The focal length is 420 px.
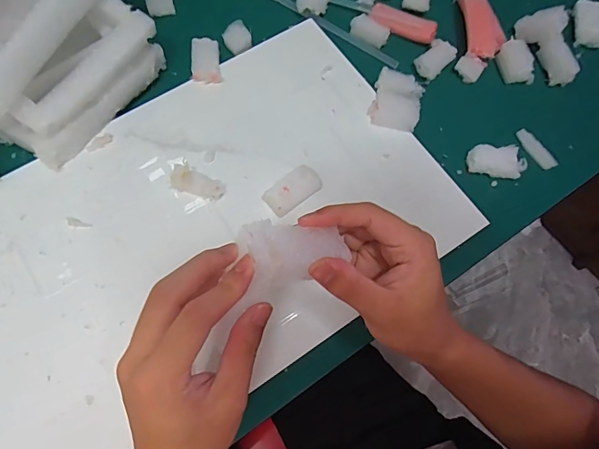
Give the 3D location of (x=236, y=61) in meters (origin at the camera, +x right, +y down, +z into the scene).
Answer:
(-0.068, -0.175, 0.460)

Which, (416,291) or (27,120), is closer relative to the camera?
(416,291)

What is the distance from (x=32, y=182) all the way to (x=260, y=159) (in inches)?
8.57

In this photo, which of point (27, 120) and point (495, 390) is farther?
point (27, 120)

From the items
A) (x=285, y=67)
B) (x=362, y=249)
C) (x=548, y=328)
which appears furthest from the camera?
(x=548, y=328)

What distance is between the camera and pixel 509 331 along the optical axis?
1110 millimetres

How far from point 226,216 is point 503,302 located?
98.4 cm

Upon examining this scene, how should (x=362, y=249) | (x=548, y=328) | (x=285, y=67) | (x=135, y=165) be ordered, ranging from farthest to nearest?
(x=548, y=328) → (x=285, y=67) → (x=135, y=165) → (x=362, y=249)

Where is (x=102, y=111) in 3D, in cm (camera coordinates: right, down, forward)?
(-19.2, -11.0, 41.3)

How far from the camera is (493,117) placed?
1.534 ft

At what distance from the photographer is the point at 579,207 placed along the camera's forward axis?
1051mm

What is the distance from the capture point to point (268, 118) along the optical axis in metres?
0.44

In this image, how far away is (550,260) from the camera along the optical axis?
116.8cm

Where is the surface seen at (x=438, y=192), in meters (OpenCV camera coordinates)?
(0.136, -0.031, 0.418)

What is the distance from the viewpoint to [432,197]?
41.6 centimetres

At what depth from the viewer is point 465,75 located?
1.543ft

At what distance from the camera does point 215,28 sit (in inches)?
19.19

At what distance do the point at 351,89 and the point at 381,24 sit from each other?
3.52 inches

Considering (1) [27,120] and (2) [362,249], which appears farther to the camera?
(1) [27,120]

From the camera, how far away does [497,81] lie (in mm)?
477

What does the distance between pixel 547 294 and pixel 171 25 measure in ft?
3.67

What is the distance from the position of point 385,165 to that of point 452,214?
0.260 feet

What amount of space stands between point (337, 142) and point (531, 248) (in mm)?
969
